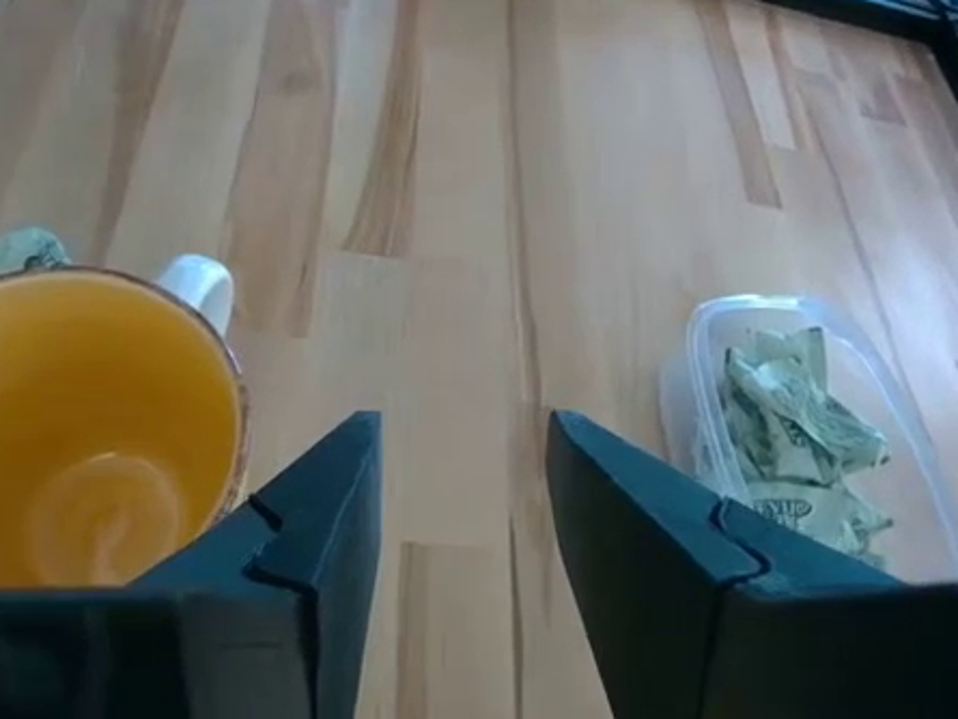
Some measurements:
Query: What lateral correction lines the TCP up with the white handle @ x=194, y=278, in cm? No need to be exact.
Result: left 7 centimetres
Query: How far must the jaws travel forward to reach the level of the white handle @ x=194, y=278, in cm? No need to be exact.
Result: 10 centimetres
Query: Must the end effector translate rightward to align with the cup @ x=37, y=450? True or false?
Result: false
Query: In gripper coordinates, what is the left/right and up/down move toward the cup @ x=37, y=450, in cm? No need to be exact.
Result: left 13 centimetres / down 6 centimetres
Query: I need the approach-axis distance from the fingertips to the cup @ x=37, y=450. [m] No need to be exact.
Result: 0.10 metres
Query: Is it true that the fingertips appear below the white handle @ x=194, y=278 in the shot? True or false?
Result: true
